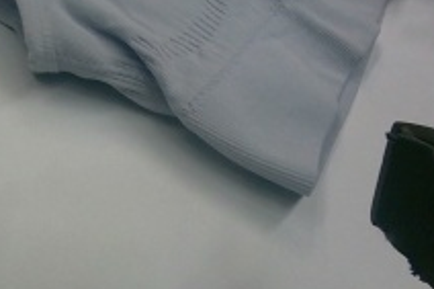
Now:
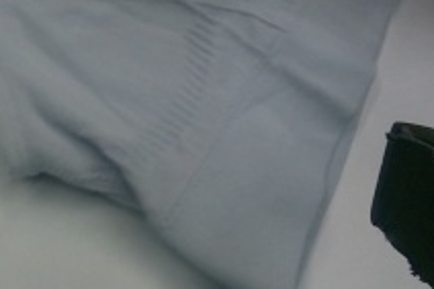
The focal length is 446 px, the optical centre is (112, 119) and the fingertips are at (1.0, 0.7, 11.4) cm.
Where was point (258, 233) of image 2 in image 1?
[280, 126]
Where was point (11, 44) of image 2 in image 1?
out of view
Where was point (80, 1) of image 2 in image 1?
out of view
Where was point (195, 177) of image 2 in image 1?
[217, 77]
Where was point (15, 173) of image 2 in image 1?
[37, 63]
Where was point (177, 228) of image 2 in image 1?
[201, 112]
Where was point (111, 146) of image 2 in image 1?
[137, 37]
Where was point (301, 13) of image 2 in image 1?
out of view
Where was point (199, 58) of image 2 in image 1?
out of view
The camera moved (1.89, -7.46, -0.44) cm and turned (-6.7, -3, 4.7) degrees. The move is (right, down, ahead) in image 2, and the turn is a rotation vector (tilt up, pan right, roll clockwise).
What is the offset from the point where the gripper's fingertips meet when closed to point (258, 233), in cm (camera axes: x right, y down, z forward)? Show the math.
In image 1: (280, 126)
Lens distortion: small
With the camera's turn undone = (280, 126) rotated by (6.7, 3, -4.7) degrees = (306, 58)
Disparity in y = 58 - 233 = -175 px
Pixels from centre = 58 - 119 = -61 px
Depth = (focal length * move down - pixels from centre * move ahead) / disparity = (446 * (-7.46) - (-61) * (-0.44)) / (-175) = (-3327.16 - 26.84) / (-175) = -3354 / (-175) = 19.2 cm
Right of the camera = (x - centre x) * depth / focal length = (258 - 112) * 19.2 / 446 = 6.3 cm
Down from the camera = (y - centre y) * depth / focal length = (233 - 119) * 19.2 / 446 = 4.9 cm
Offset = (right, down, depth) - fingertips = (6.3, 4.9, 19.2) - (1.0, 0.7, 11.4) = (5.3, 4.2, 7.8) cm
Between the fingers? no
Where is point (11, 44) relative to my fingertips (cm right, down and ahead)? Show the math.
In image 1: out of view, so can't triangulate
Estimated depth ≈ 23.3 cm
Right of the camera = (x - centre x) * depth / focal length = (11 - 112) * 23.3 / 446 = -5.3 cm
Down from the camera = (y - centre y) * depth / focal length = (44 - 119) * 23.3 / 446 = -3.9 cm
Offset = (right, down, depth) - fingertips = (-5.3, -3.9, 23.3) - (1.0, 0.7, 11.4) = (-6.3, -4.6, 11.9) cm
Between the fingers? no
